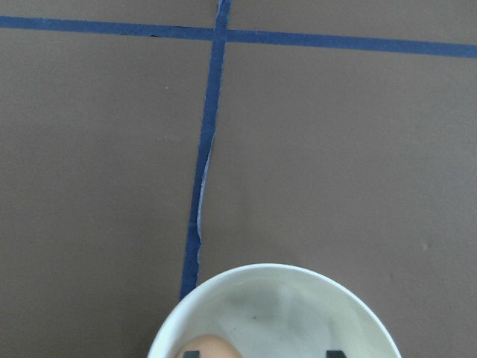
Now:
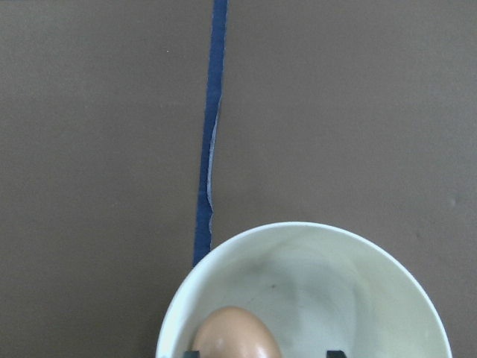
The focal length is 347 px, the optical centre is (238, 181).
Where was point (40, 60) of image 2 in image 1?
[46, 89]
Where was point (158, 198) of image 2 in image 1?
[150, 227]
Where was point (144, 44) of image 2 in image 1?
[146, 79]
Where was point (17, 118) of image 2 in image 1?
[21, 142]
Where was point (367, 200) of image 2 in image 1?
[346, 239]
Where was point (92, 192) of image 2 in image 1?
[88, 218]
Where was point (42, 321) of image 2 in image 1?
[33, 339]
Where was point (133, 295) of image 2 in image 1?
[121, 319]
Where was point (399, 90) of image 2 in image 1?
[380, 138]
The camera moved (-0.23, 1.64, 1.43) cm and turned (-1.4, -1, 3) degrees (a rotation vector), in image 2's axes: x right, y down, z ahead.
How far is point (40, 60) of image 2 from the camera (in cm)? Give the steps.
Same point in image 1: (46, 89)
Lens distortion: small
Without the rotation = (46, 89) rotated by (1.4, 1, -3) degrees = (48, 91)
Parallax in y = 91 − 60 = 31 px
Pixels from centre = 91 − 181 = -90 px
Depth = (focal length × move down − pixels from centre × move ahead) / parallax = (347 × 1.64 − (-90) × 1.43) / 31 = (569.08 − (-128.7)) / 31 = 697.78 / 31 = 22.5 cm
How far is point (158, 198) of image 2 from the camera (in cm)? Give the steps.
Same point in image 1: (150, 227)
Lens distortion: small
Without the rotation = (150, 227) rotated by (1.4, 1, -3) degrees = (159, 223)
Parallax in y = 223 − 198 = 25 px
Pixels from centre = 223 − 181 = 42 px
Depth = (focal length × move down − pixels from centre × move ahead) / parallax = (347 × 1.64 − 42 × 1.43) / 25 = (569.08 − 60.06) / 25 = 509.02 / 25 = 20.4 cm
